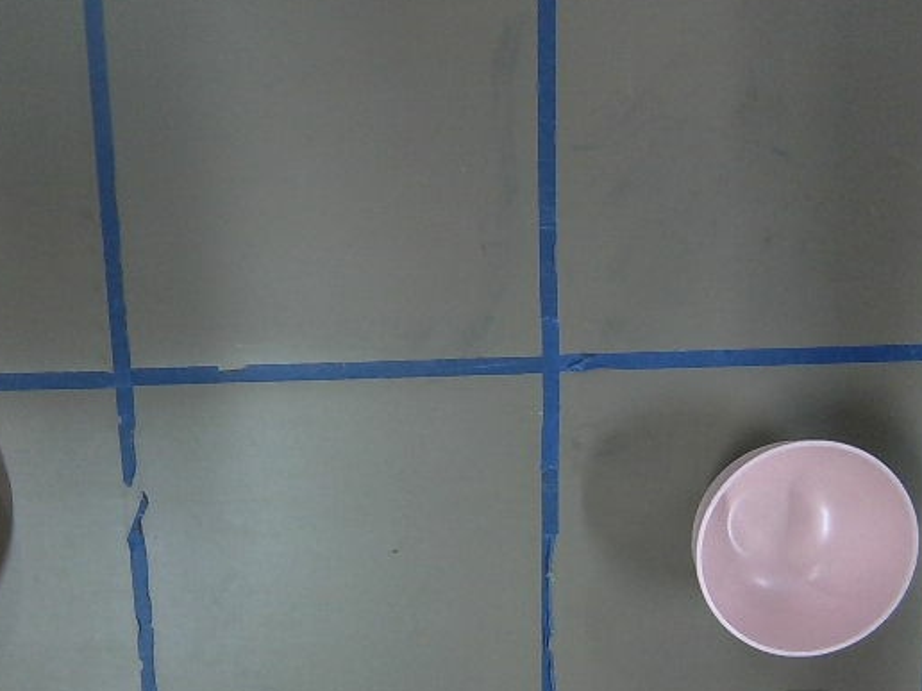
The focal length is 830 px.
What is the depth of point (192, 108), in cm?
44.5
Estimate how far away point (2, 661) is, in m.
0.495
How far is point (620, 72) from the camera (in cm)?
44.6
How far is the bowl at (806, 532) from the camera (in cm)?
45.6
